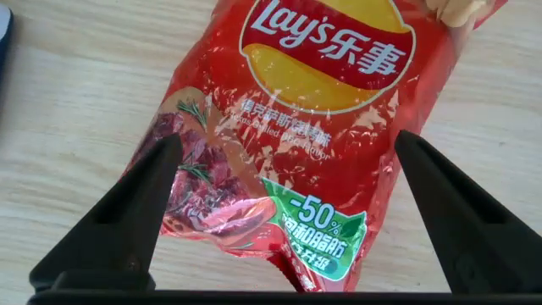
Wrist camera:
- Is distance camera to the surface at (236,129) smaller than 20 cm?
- yes
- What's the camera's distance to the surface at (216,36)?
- approx. 14.3 cm
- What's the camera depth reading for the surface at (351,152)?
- approx. 12.8 cm
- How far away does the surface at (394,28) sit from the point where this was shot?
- approx. 14.4 cm
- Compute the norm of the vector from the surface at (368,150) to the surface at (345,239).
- approx. 4.3 cm
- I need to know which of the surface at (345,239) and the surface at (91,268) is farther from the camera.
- the surface at (345,239)
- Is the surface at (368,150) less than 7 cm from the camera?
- no
